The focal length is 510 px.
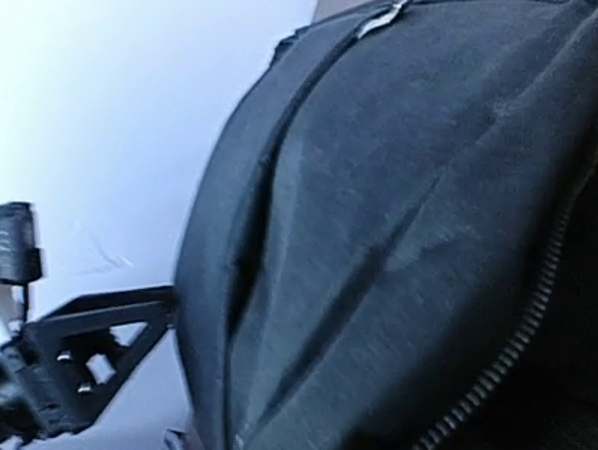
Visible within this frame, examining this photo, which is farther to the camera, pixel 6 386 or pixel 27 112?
pixel 27 112

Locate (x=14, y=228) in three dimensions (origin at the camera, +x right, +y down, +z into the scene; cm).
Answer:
(-17.7, 0.0, 28.3)

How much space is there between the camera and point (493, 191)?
0.099 meters

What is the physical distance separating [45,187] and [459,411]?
62.6 cm

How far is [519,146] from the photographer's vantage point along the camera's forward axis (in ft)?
0.326

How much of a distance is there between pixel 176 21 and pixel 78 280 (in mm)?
393

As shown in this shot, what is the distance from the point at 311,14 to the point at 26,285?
0.664 m

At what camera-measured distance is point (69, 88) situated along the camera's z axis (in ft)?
2.042

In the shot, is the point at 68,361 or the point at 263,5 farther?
the point at 263,5

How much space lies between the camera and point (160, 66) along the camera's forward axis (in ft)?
2.230

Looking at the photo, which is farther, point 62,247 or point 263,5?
point 263,5

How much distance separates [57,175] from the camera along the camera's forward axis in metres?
0.610

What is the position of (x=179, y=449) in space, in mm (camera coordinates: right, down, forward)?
(-153, 288, 602)

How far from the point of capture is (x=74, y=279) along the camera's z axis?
61.1cm

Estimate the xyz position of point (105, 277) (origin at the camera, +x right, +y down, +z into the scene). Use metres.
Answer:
(-0.251, 0.067, 0.629)

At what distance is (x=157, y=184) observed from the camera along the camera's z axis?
668 mm

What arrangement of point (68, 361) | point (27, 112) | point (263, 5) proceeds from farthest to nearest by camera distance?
point (263, 5), point (27, 112), point (68, 361)

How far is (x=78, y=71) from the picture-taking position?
629 mm

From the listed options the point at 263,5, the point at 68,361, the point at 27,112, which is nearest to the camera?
the point at 68,361

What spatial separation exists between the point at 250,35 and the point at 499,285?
0.725m

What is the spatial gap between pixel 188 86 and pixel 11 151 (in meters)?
0.262

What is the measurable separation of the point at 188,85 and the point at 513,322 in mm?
670

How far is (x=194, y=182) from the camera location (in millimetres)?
689
